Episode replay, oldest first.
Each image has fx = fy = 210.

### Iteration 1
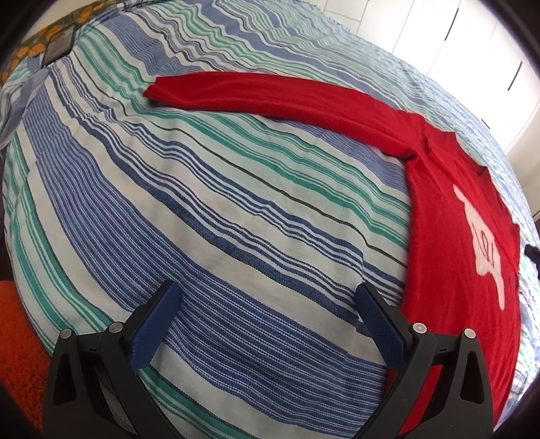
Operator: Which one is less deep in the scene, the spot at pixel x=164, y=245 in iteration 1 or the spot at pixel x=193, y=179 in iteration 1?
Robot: the spot at pixel x=164, y=245 in iteration 1

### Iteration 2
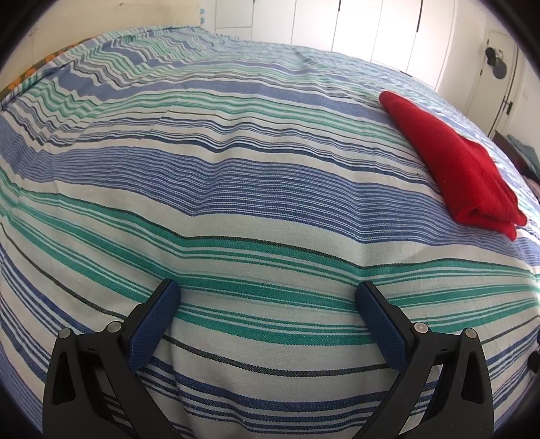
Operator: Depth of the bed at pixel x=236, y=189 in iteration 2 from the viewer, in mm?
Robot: 122 millimeters
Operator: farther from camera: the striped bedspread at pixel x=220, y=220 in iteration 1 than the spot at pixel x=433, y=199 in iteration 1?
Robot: no
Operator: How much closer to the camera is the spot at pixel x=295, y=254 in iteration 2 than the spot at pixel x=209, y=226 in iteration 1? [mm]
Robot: 21 millimeters
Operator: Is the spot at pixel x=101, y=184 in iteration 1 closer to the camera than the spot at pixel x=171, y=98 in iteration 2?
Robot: yes
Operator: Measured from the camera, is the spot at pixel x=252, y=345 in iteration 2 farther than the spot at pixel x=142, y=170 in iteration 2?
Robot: no
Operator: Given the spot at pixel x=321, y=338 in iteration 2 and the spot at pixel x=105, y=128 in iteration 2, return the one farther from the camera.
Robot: the spot at pixel x=105, y=128 in iteration 2
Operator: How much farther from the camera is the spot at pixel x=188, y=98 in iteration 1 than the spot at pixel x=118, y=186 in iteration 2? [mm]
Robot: 75 millimeters
